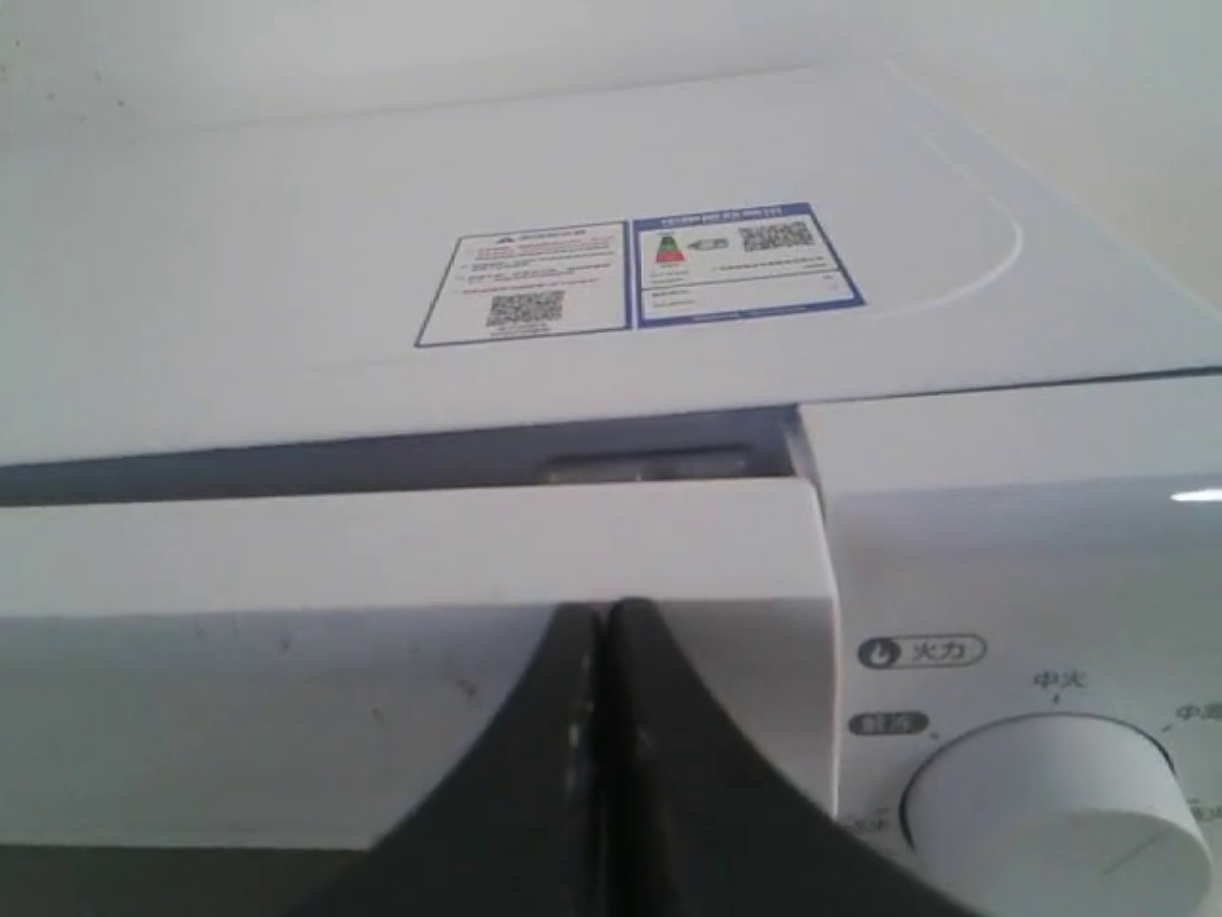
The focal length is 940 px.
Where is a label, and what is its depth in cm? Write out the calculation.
Location: (541, 281)
Edges: (437, 291), (626, 275)
Apparent size = sqrt((626 - 437)^2 + (291 - 275)^2) = 190 px
Physical size: about 4.3 cm
Distance = focal length * physical size / apparent size = 940 * 4.3 / 190 = 21.3 cm
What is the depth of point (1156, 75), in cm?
39.9
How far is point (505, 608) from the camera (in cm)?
12.0
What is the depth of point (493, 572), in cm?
12.4
